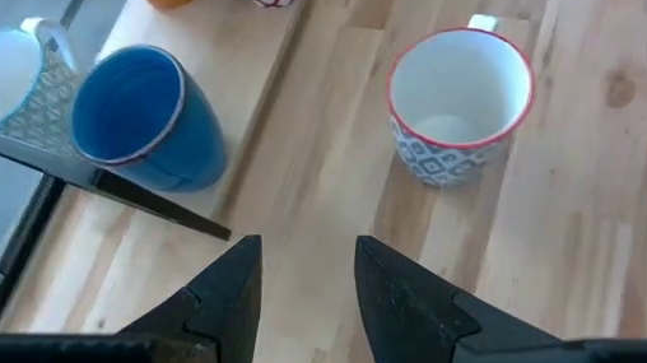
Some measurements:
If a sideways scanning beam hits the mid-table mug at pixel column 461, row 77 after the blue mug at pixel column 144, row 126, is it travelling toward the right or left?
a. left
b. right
b. right

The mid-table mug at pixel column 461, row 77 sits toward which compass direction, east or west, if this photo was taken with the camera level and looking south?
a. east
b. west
b. west

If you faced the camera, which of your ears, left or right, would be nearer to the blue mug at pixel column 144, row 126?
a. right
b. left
a. right

